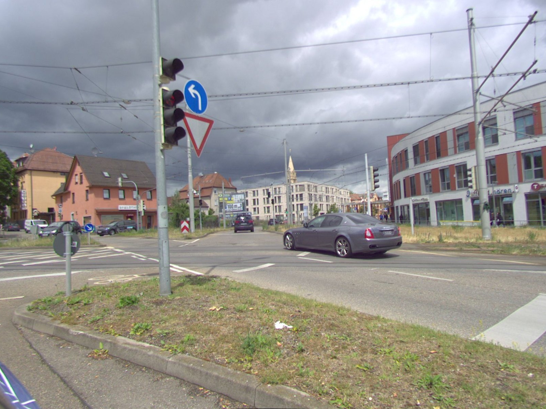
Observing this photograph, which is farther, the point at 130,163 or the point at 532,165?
the point at 130,163

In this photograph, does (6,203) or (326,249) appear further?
(6,203)

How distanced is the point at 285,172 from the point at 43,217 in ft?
152

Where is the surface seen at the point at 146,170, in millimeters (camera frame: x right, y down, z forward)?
(-20617, -5427, 55242)

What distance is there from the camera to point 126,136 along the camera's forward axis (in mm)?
15222

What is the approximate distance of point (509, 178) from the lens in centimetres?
3299

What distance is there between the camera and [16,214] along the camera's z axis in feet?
209

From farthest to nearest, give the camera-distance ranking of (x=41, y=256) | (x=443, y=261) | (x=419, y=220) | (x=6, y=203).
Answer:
(x=6, y=203), (x=419, y=220), (x=41, y=256), (x=443, y=261)

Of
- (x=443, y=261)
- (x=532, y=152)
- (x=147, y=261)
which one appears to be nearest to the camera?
(x=443, y=261)

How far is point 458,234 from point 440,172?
22.5 m

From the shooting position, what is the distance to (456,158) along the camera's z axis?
3848cm

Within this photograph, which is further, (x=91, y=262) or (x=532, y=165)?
(x=532, y=165)

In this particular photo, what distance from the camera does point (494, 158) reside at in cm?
3434

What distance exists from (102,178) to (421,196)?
4372cm

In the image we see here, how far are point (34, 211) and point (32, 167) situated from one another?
7867mm

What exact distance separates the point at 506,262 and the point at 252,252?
867 cm

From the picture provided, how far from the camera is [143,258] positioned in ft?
40.7

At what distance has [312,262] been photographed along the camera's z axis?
1050cm

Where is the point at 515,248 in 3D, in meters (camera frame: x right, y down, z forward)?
(9.05, 1.59, 12.81)

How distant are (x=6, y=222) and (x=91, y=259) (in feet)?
208

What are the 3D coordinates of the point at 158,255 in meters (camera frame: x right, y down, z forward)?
(-4.59, 1.97, 13.59)

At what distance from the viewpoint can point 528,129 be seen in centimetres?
3168

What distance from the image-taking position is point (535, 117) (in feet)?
102
